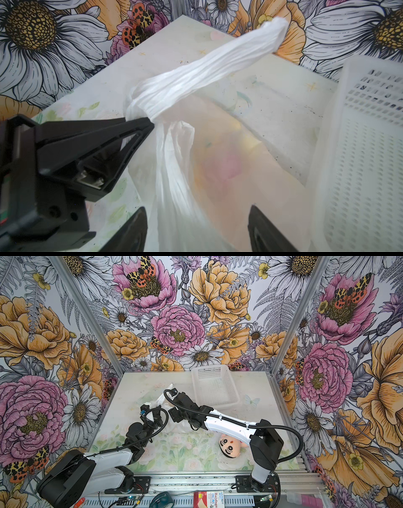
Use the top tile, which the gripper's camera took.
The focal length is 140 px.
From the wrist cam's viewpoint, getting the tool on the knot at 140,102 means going up.
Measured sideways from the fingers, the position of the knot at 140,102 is 1.9in to the left.
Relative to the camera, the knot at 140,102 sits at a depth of 4.8in.
